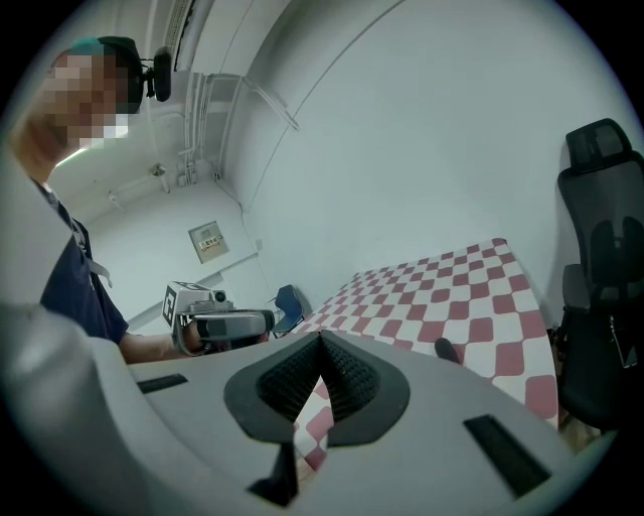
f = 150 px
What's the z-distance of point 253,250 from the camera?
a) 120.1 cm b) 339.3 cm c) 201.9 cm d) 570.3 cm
c)

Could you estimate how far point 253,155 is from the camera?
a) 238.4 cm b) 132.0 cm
b)

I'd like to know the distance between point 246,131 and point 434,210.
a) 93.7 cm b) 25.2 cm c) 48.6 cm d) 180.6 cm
d)

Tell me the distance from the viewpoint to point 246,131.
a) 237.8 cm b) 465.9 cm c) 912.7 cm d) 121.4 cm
d)

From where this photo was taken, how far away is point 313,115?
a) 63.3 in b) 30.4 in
b)

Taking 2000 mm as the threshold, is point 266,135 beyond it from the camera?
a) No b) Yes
a)

